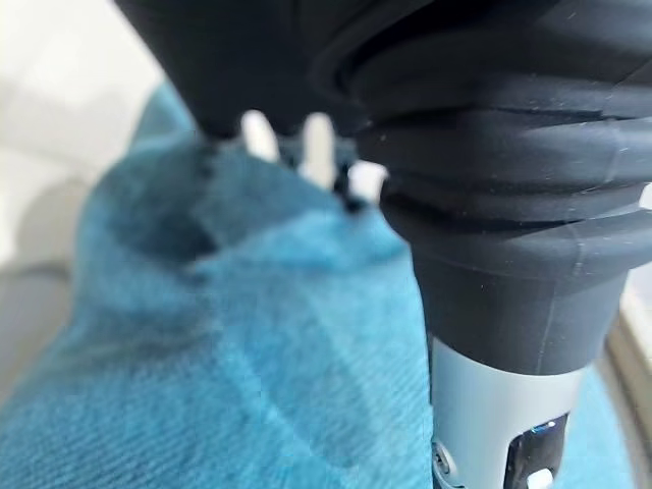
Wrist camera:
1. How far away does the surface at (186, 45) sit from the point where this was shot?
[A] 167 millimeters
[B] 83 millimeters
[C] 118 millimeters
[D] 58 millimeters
[B]
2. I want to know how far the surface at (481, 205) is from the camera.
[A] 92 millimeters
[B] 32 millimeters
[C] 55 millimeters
[C]
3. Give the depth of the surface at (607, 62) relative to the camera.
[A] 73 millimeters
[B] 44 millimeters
[B]
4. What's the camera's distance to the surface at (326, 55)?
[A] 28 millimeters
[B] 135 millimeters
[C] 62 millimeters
[C]
